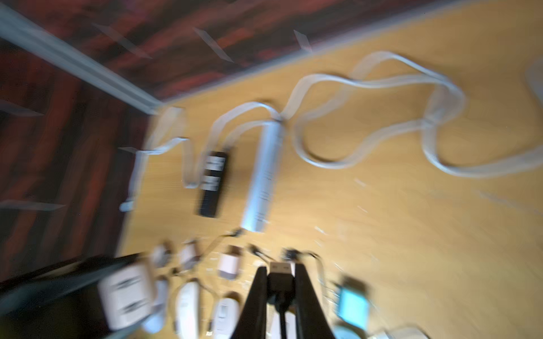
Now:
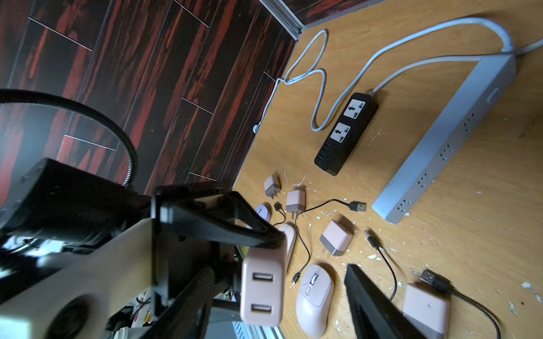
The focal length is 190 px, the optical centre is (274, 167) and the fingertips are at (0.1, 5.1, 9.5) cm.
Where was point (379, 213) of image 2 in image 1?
[249, 229]
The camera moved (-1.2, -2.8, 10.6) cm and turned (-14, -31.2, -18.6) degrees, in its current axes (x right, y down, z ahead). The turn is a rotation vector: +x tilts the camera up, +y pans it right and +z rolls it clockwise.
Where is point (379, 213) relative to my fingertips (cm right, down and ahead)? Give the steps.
Same point in image 1: (249, 229)
Lens distortion: small
Without the rotation = (249, 229) rotated by (14, 31.2, 18.6) degrees = (343, 188)
Shift in x = 343 - 379 = -36 px
Pixels from centre = 343 - 274 = 69 px
Depth = (focal length * move right - pixels from centre * move ahead) / shift = (190 * (-1.2) - 69 * 10.6) / (-36) = (-228 - 731.4) / (-36) = -959.4 / (-36) = 26.6 cm
Right of the camera ~ 14.6 cm
Down from the camera ~ 5.9 cm
Offset = (right, down, depth) - fingertips = (14.6, 5.9, 26.6) - (0.1, 5.1, 9.5) = (14.5, 0.8, 17.1) cm
Would the fingertips close on that exact spot? no
